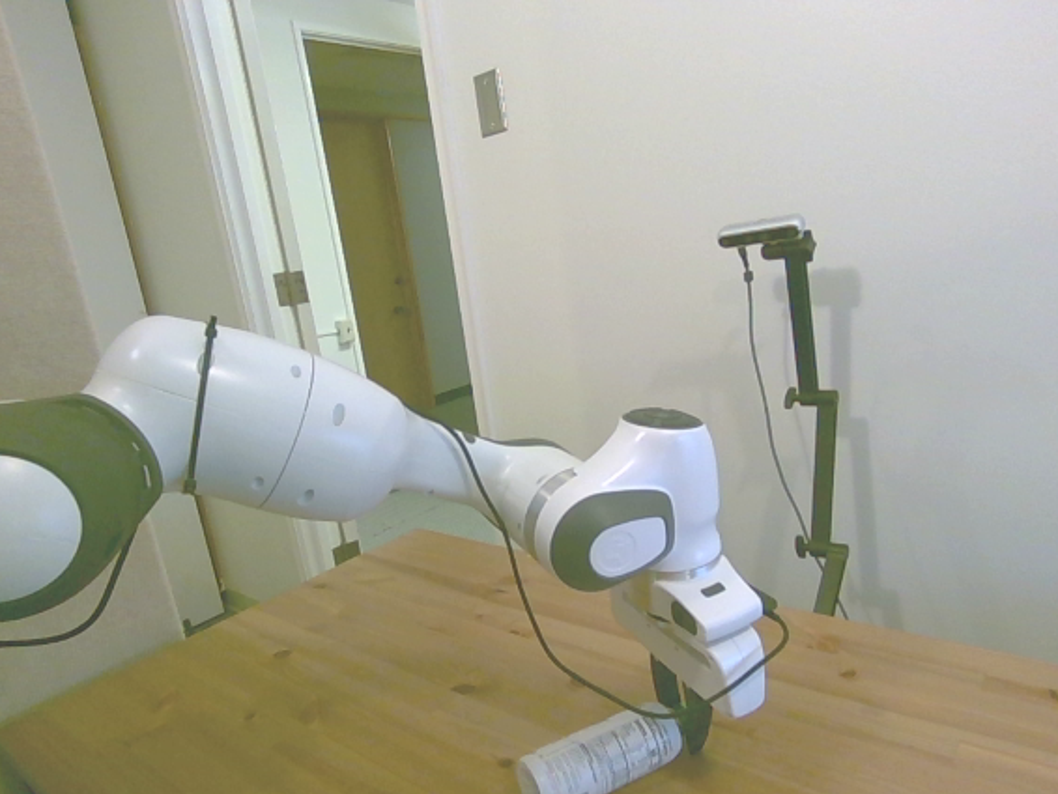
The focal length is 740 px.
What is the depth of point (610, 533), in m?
0.564
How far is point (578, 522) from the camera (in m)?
0.561
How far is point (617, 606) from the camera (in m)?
0.768
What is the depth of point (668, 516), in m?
0.584
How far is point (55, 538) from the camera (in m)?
0.343
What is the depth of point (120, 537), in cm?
37.9
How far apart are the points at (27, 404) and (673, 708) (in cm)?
61.4
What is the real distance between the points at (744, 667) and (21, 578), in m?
0.506
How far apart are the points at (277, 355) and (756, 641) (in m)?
0.437
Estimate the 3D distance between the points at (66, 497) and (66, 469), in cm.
1.3
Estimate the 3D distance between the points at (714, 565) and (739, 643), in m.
0.068
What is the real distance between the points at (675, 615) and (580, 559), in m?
0.119
